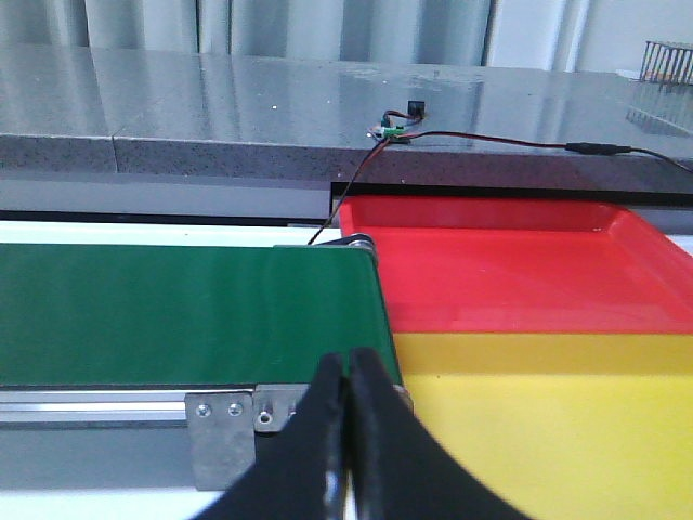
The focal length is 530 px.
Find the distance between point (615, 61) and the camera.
1140 mm

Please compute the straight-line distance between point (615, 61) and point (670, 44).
169 mm

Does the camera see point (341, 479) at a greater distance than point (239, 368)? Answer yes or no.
No

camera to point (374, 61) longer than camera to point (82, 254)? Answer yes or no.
Yes

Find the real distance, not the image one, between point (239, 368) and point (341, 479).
217 mm

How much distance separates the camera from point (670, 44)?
974 mm

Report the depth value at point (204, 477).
288 mm

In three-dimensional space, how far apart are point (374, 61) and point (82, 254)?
887 mm

